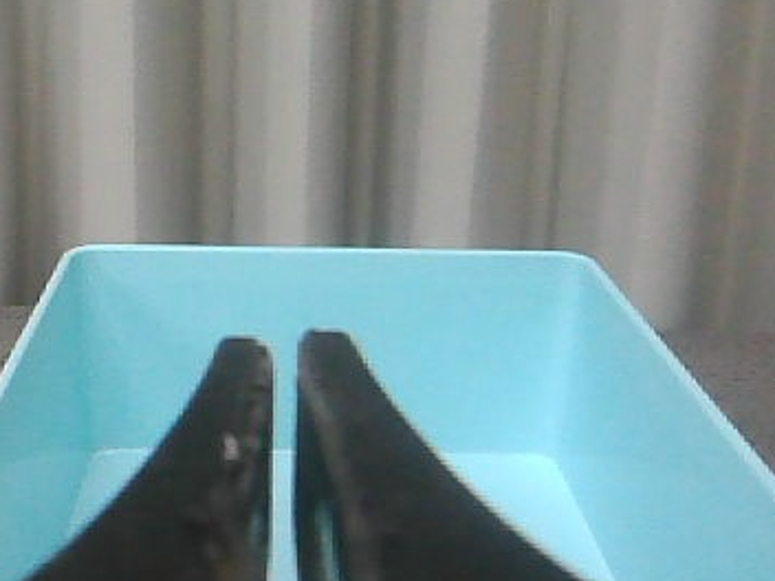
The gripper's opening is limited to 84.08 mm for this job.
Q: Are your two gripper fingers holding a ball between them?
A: No, there is no ball between the gripper fingers.
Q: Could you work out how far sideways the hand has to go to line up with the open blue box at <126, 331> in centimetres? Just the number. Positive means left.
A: 6.6
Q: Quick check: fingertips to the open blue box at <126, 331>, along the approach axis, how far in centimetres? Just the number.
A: 34.2
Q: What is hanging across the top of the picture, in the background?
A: A pale, pleated curtain
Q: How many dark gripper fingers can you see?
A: You can see two dark gripper fingers.
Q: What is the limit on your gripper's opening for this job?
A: 84.08 mm
